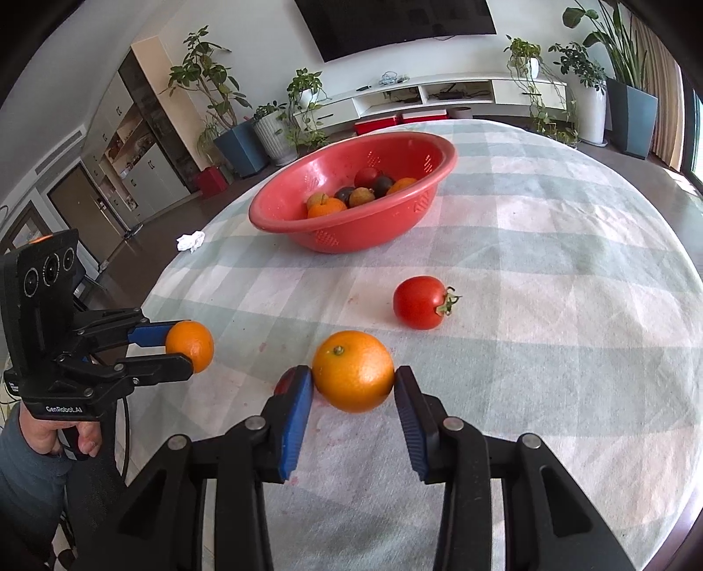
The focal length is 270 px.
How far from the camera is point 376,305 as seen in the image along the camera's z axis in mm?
185

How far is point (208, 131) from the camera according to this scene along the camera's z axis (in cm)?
205.0

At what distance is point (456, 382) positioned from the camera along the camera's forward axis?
13.3 centimetres

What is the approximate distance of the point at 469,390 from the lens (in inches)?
5.03

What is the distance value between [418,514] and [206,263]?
1.162ft

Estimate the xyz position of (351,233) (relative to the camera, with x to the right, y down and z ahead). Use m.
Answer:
(-0.001, -0.051, 0.185)

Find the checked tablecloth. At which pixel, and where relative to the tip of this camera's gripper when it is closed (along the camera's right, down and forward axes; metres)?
[548,272], offset (0.134, -0.058, 0.020)

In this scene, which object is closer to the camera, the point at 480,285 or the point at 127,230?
the point at 480,285

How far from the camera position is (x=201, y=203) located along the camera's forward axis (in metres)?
2.464

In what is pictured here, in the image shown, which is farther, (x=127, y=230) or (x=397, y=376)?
(x=127, y=230)

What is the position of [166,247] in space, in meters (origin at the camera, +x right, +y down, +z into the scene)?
(-1.770, -0.546, 2.078)

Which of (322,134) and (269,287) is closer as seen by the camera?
(269,287)

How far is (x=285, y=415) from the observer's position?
8.3 centimetres

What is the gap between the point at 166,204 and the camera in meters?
3.062

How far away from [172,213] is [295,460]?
4001 millimetres

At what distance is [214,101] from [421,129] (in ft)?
8.426

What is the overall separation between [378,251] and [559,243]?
0.151 metres

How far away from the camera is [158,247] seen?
87.23 inches
